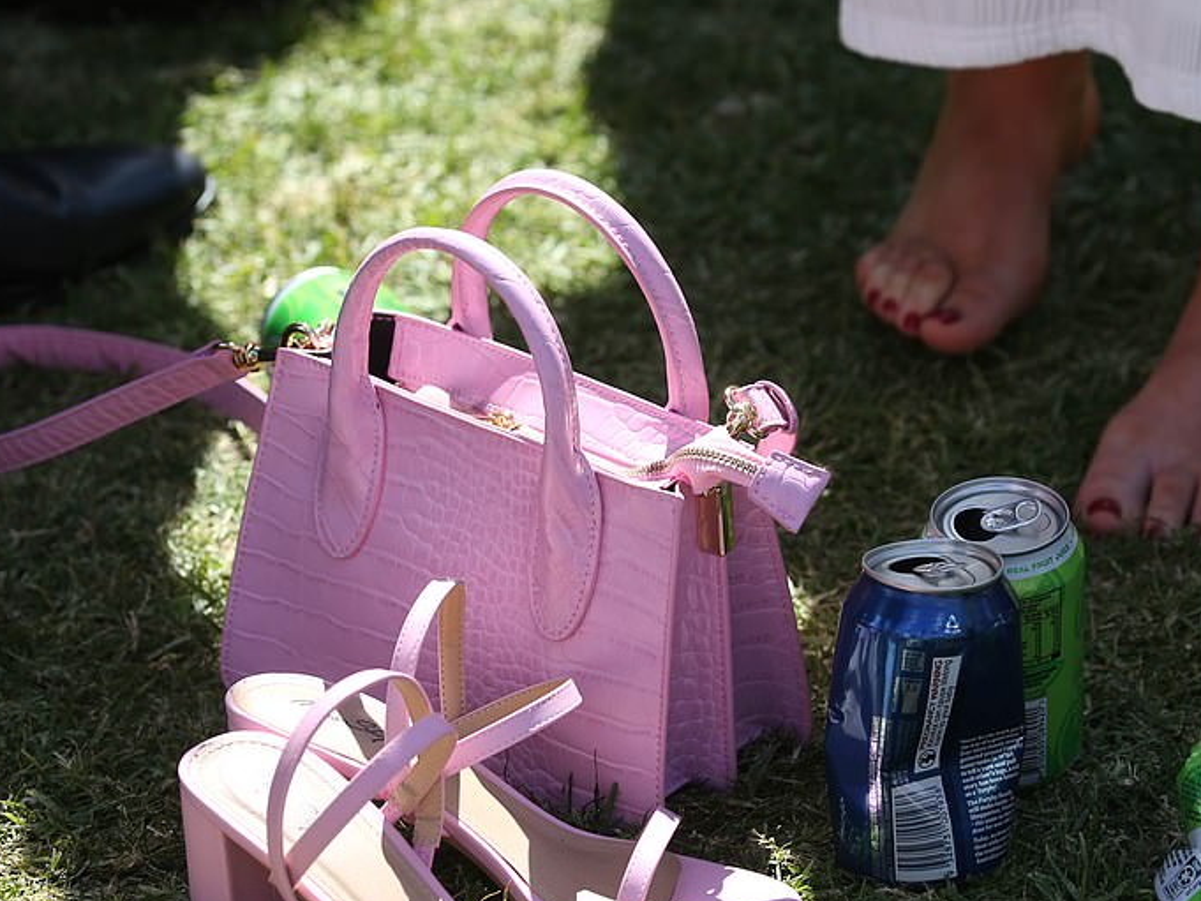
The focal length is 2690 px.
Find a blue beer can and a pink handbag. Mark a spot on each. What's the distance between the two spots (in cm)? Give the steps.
Blue beer can: at (926, 714), depth ≈ 89.6 cm
Pink handbag: at (480, 508), depth ≈ 96.2 cm
Gap across the image ≈ 16.7 cm
Depth gap = 96.2 − 89.6 = 6.6 cm
Straight-line distance = √(gap across the image² + depth gap²) = √(16.7² + 6.6²) = 18.0 cm
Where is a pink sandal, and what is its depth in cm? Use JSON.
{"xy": [517, 824], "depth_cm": 94.5}
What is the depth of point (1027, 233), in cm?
126.3
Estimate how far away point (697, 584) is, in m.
0.939
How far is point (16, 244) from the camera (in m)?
1.321
